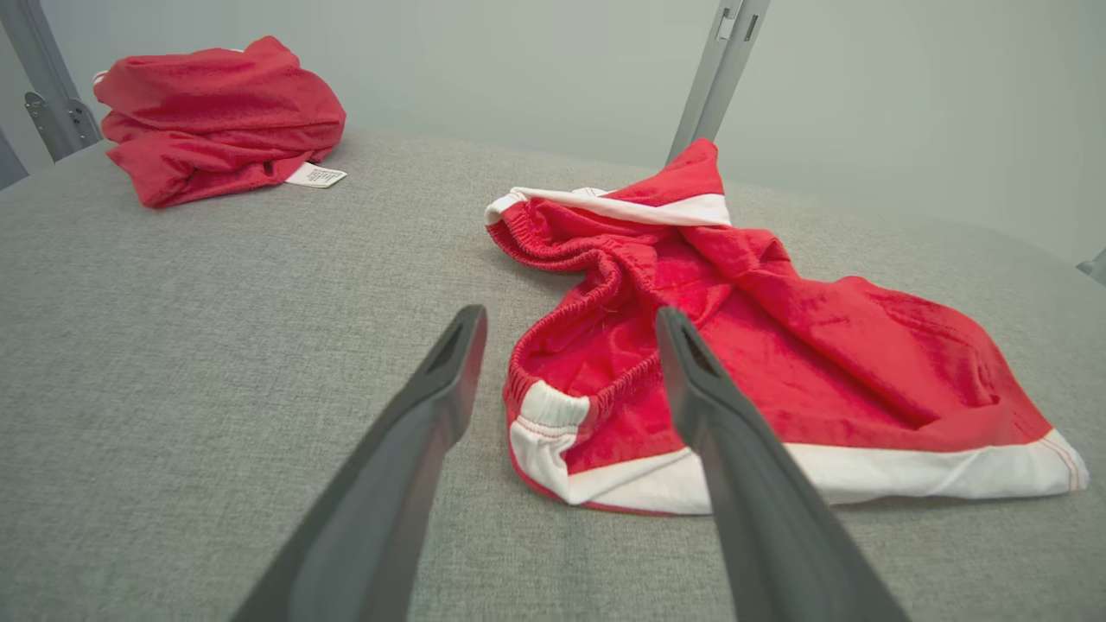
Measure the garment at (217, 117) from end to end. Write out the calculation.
Physical size ≈ 15.1 cm
Opposite edges: (109, 139), (334, 94)
Size in pixels = √((334 − 109)² + (139 − 94)²) = 229 px
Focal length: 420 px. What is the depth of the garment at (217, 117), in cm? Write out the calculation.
Depth = focal length × physical size / size in pixels = 420 × 15.1 / 229 = 27.7 cm
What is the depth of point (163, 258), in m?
0.217
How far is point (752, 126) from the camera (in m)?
0.708
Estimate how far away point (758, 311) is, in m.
0.242
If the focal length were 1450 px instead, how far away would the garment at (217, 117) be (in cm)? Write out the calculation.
Depth = focal length × physical size / size in pixels = 1450 × 15.1 / 229 = 95.6 cm
